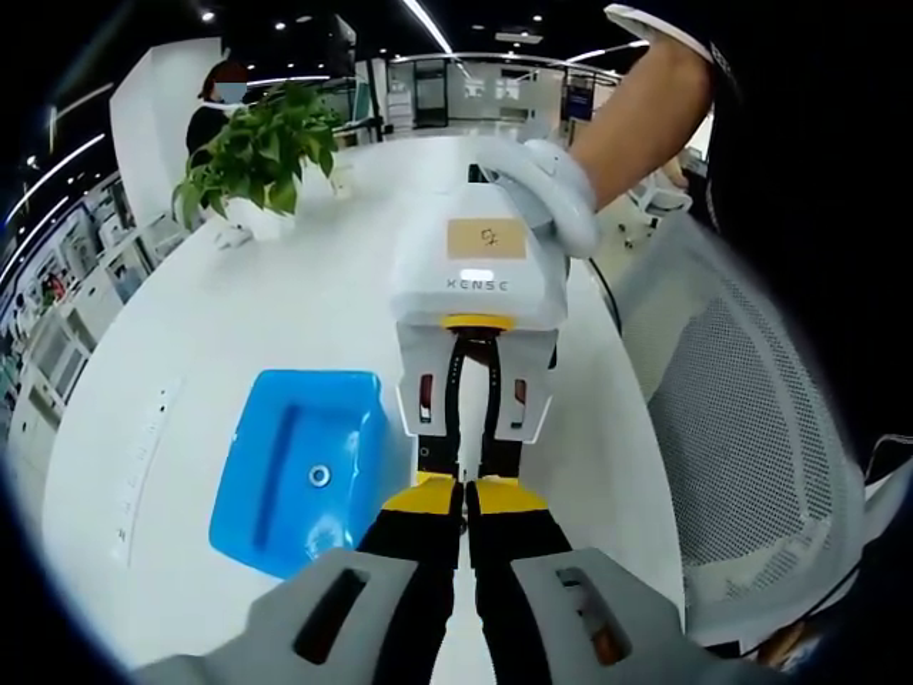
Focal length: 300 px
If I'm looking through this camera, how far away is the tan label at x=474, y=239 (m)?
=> 0.093 meters
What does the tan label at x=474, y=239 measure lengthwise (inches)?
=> 1.0 inches
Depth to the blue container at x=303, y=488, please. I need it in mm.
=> 206 millimeters
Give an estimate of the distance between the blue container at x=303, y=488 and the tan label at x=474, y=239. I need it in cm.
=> 23.7 centimeters
